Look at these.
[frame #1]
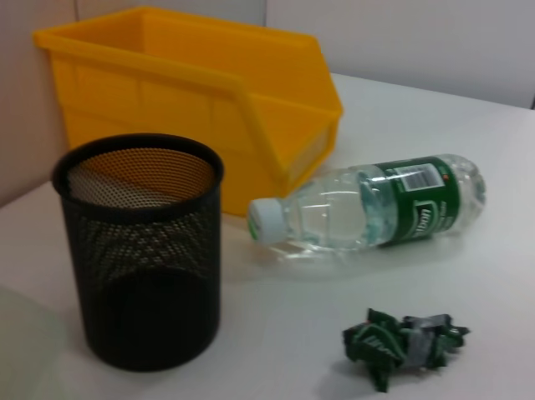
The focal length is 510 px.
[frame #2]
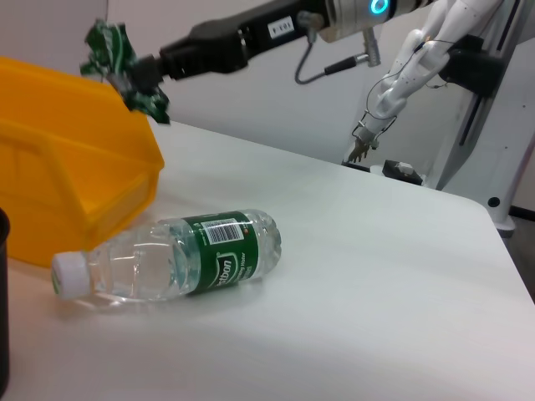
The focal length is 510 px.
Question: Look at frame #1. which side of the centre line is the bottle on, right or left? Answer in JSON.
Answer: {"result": "right"}

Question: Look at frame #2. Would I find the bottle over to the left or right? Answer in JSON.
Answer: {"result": "left"}

